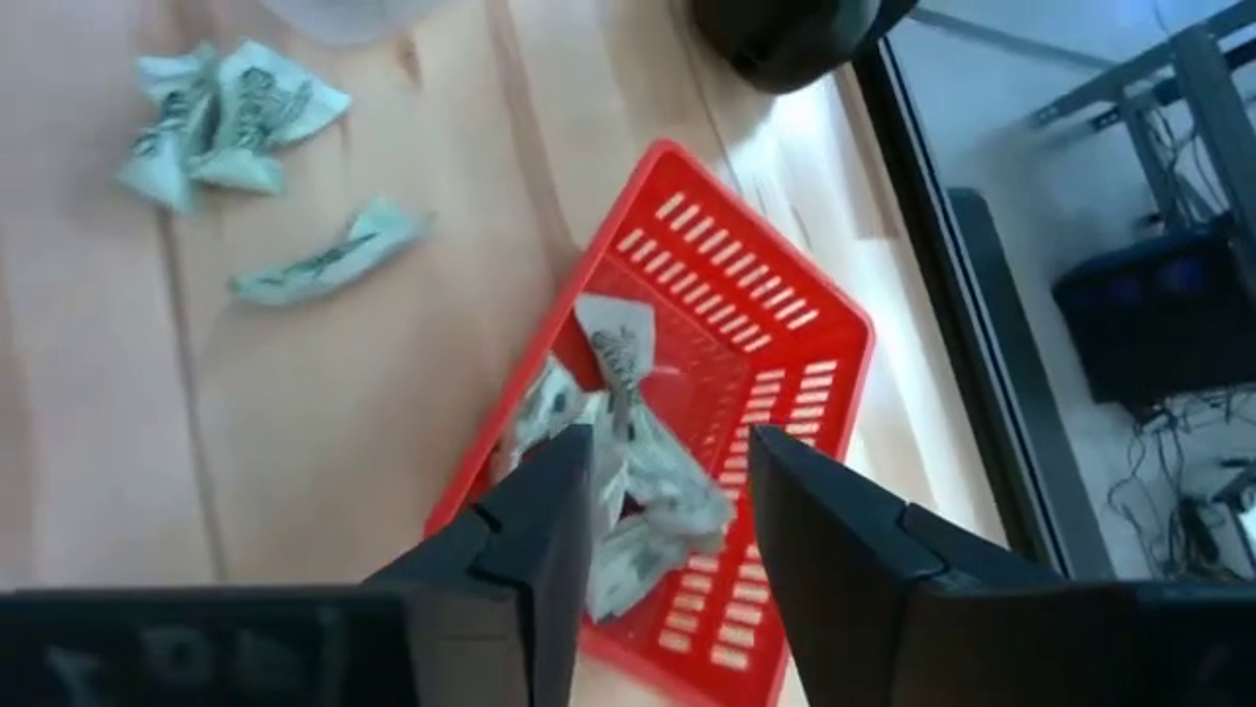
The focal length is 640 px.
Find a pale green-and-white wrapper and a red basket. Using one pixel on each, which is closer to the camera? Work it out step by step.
Pale green-and-white wrapper: pixel (285, 285), depth ~ 18.5 cm
Red basket: pixel (766, 334), depth ~ 26.4 cm
Depths: 18.5 < 26.4
Answer: pale green-and-white wrapper
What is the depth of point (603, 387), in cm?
23.7
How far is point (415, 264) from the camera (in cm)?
21.7
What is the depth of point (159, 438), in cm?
16.9
